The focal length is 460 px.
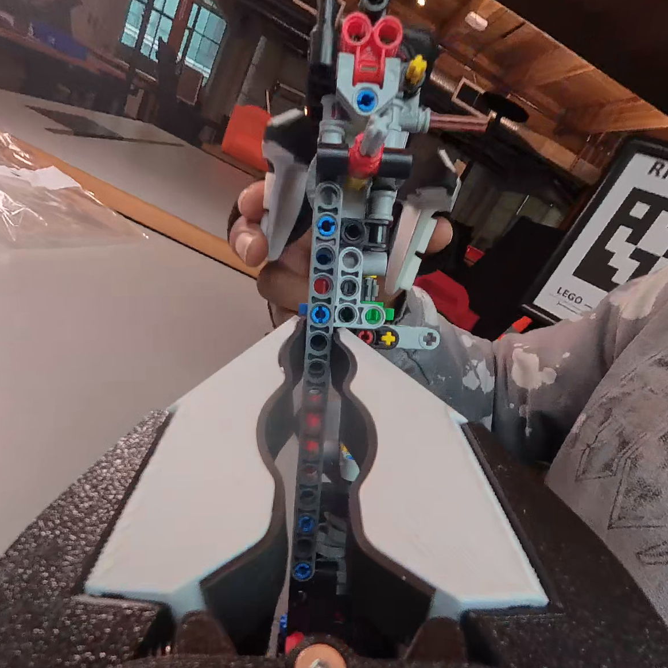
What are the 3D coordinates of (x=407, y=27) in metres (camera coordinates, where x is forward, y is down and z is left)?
(0.136, -0.083, -0.020)

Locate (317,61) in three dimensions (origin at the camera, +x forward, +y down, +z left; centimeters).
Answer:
(12.2, -6.7, 0.5)

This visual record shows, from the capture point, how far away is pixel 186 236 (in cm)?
68.5

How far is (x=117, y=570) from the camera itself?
0.06 metres

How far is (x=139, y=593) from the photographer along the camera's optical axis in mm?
60

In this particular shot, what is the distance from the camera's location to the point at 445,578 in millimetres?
63

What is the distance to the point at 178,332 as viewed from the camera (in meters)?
0.43

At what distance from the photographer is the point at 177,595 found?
0.06m

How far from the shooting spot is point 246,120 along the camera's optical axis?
8.974ft

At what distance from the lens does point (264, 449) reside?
0.09 meters
